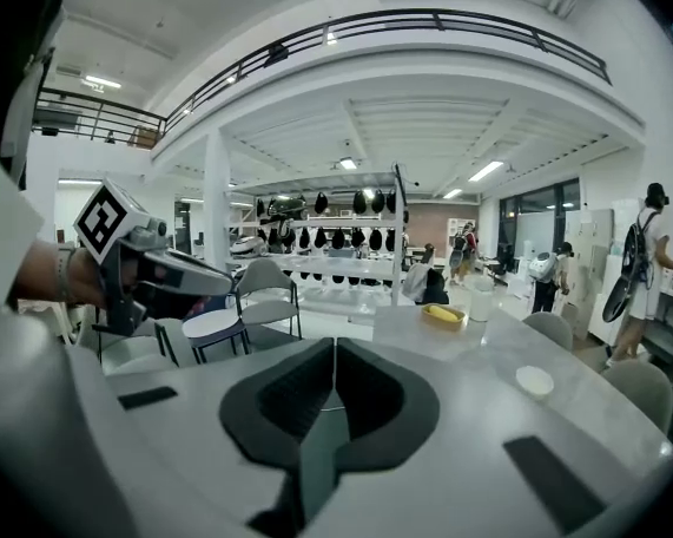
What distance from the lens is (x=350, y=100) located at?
1555 millimetres

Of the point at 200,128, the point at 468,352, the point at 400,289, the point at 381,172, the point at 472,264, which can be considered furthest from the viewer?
the point at 472,264

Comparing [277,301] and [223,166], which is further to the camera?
[223,166]

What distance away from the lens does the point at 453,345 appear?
50.1 cm

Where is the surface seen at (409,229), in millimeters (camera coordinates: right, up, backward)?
(2150, 1138, -4892)

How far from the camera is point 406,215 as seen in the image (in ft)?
4.227

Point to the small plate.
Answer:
(535, 381)

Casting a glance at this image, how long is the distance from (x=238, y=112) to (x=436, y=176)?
4.443m

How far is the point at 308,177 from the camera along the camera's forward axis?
1.459 meters

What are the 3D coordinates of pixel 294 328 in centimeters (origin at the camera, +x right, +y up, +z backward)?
(-45.3, -64.3, -184.9)

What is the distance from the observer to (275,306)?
143.6 centimetres

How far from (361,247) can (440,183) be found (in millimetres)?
3812

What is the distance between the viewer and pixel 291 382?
73 millimetres

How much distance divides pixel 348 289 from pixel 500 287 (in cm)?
394.1

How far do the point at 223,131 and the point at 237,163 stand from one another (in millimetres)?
1729

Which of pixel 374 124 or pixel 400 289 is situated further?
pixel 374 124

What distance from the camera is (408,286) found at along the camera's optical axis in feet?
4.645

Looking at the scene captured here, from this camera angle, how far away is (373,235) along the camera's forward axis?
1963mm
